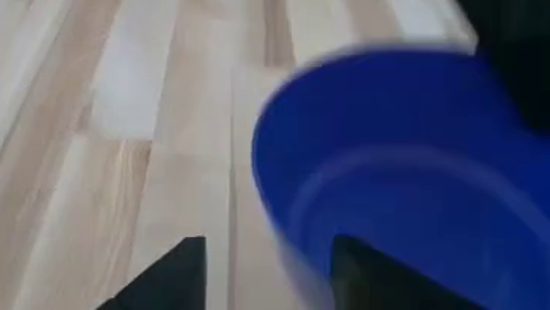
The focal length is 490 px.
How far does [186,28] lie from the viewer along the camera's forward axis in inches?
14.55

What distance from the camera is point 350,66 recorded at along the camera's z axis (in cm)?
19.4

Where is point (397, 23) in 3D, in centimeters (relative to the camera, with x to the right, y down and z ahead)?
(9.9, -10.8, 42.0)

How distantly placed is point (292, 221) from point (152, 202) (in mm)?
91

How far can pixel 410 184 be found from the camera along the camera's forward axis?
0.203m

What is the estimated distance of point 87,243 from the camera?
221mm

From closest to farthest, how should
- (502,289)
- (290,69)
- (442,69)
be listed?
(502,289)
(442,69)
(290,69)

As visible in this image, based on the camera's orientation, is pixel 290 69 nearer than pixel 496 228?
No

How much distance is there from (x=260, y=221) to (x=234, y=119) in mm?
79

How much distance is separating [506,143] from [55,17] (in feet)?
1.025

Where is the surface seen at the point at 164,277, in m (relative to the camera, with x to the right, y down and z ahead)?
(-0.019, 0.020, 0.080)

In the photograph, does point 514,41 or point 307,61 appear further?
point 307,61

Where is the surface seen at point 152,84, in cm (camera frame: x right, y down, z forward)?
(-8.0, -4.6, 31.5)

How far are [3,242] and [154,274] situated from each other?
0.555 feet

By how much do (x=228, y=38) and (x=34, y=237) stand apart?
0.209m

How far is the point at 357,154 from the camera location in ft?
0.668

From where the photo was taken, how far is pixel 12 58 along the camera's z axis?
313 millimetres

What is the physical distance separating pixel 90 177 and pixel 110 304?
0.643 feet

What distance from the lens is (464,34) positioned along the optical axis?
16.62 inches

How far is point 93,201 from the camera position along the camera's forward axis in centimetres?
23.9

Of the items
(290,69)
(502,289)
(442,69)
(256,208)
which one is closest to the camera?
(502,289)

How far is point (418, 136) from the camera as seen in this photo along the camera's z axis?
8.16 inches

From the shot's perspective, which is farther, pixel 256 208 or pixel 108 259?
pixel 256 208
